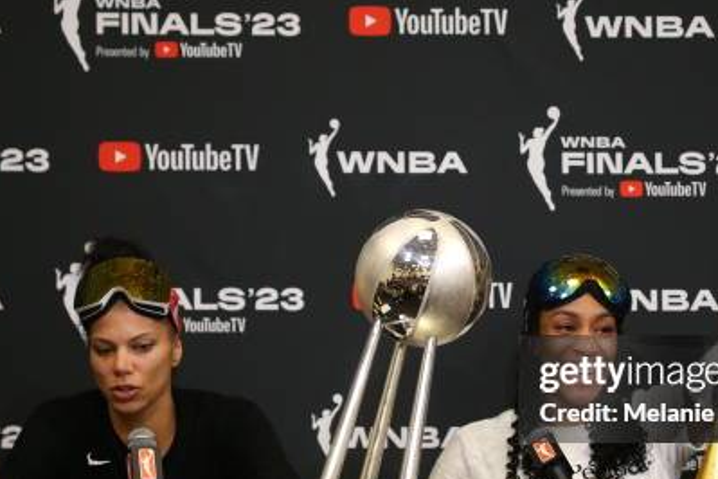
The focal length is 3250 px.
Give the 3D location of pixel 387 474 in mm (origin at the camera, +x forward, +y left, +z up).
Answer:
(7593, -67, -549)

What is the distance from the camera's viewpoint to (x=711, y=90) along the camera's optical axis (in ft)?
25.1

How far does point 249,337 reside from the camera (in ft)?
24.9

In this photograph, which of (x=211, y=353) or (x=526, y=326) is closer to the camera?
(x=526, y=326)

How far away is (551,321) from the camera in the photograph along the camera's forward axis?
626cm

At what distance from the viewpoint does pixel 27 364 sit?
7.55 metres

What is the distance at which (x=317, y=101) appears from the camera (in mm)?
7655

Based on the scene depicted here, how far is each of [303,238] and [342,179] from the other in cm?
17

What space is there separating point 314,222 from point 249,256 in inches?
6.7

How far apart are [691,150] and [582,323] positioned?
1.48 m

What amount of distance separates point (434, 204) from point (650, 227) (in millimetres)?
508

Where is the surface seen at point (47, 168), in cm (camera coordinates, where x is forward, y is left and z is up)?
(760, 73, 17)

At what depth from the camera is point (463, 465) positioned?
6.43m

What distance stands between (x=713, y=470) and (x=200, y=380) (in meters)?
3.02

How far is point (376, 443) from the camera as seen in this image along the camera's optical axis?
4065mm

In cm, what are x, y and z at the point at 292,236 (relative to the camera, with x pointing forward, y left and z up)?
(760, 16, 1)

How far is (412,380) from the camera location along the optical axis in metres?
7.57

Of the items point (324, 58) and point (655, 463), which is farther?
point (324, 58)

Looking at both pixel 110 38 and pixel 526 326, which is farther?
pixel 110 38

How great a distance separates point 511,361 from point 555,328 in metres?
1.38

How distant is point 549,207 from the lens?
24.9 ft
